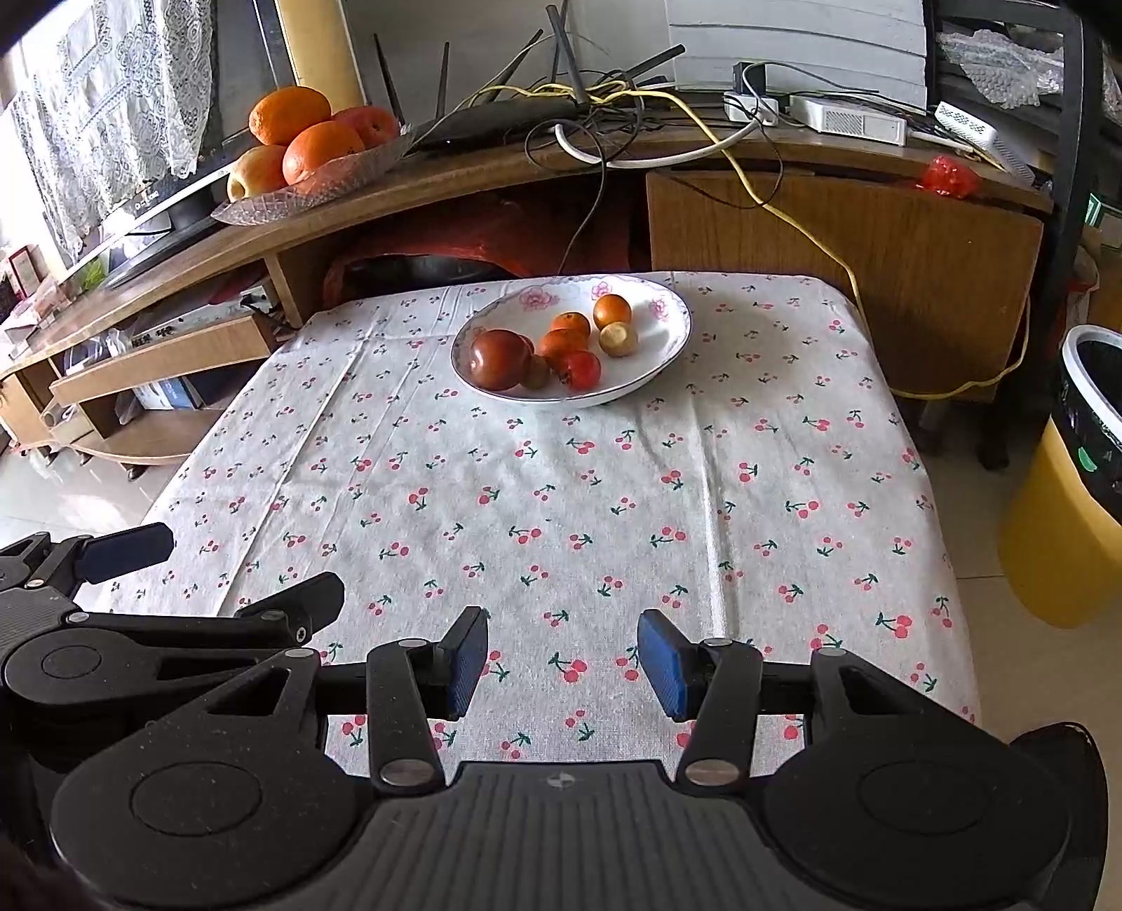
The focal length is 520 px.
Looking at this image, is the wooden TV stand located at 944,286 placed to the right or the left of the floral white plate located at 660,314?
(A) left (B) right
(B) right
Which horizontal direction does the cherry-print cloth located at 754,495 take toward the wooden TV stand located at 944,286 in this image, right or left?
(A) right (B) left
(A) right
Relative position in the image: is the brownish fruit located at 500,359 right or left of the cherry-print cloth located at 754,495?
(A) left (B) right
(A) left
